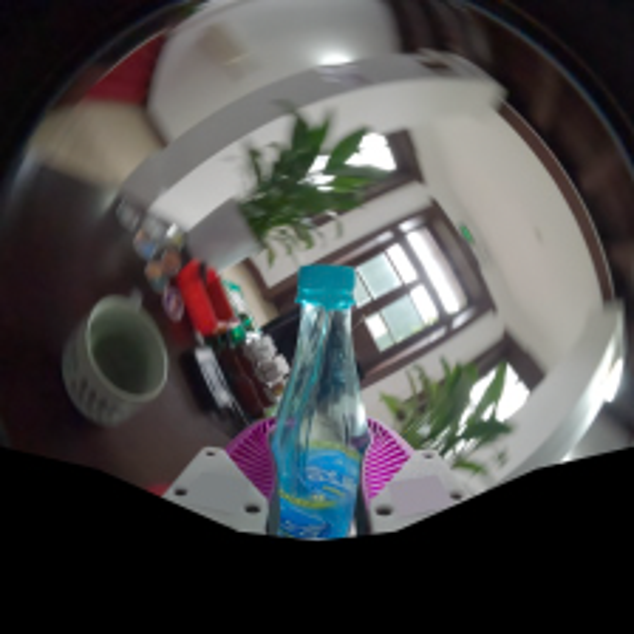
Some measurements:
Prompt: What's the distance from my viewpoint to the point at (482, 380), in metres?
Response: roughly 2.871 m

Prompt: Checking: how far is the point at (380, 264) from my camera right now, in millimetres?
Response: roughly 3659 mm

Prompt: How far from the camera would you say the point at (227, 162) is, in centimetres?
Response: roughly 104.6 cm

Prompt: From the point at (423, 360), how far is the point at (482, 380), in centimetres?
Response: roughly 98.6 cm

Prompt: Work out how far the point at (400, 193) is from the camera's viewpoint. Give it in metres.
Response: roughly 3.240 m

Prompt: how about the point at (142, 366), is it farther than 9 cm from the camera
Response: yep

